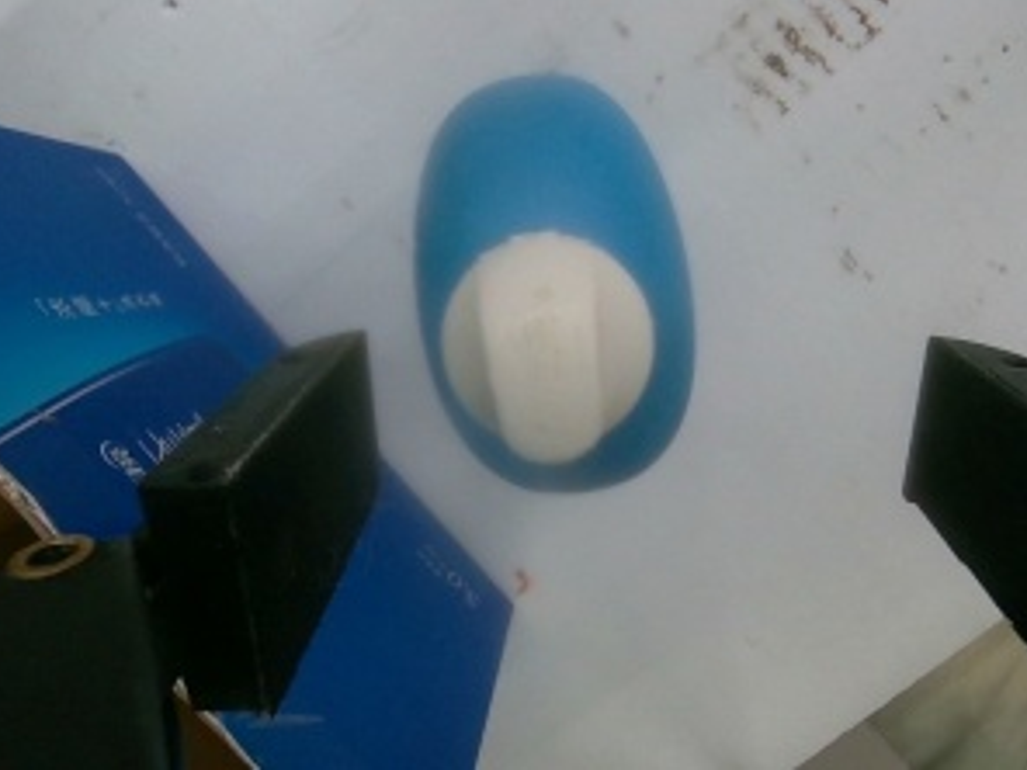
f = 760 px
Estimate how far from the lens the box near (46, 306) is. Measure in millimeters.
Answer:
around 195 millimeters
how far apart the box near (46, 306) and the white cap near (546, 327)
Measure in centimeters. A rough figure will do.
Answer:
around 16 centimeters
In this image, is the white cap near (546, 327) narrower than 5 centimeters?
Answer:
yep
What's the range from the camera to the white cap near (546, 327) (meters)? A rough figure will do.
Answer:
around 0.11 meters
